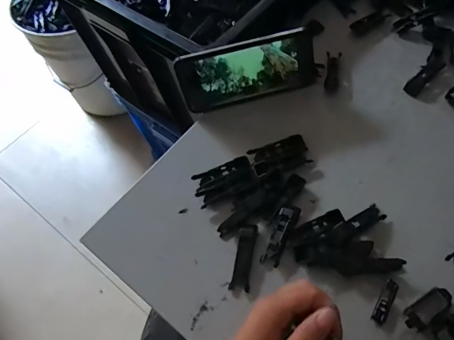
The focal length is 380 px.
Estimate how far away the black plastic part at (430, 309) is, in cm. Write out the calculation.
Edges: (406, 326), (448, 292)
Real size across the view ~ 5.0 cm
Apparent size = sqrt((448 - 406)**2 + (326 - 292)**2) = 54 px
Depth = focal length * real size / apparent size = 380 * 5.0 / 54 = 35.2 cm
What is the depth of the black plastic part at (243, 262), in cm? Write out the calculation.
Edges: (248, 224), (239, 286)
Real size across the view ~ 6.4 cm
Apparent size = sqrt((248 - 239)**2 + (286 - 224)**2) = 63 px
Depth = focal length * real size / apparent size = 380 * 6.4 / 63 = 38.6 cm
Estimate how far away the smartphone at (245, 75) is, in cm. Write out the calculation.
Edges: (180, 88), (313, 55)
Real size across the view ~ 17.1 cm
Apparent size = sqrt((313 - 180)**2 + (88 - 55)**2) = 137 px
Depth = focal length * real size / apparent size = 380 * 17.1 / 137 = 47.4 cm
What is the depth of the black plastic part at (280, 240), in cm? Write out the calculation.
Edges: (292, 205), (268, 260)
Real size across the view ~ 6.3 cm
Apparent size = sqrt((292 - 268)**2 + (260 - 205)**2) = 60 px
Depth = focal length * real size / apparent size = 380 * 6.3 / 60 = 39.9 cm
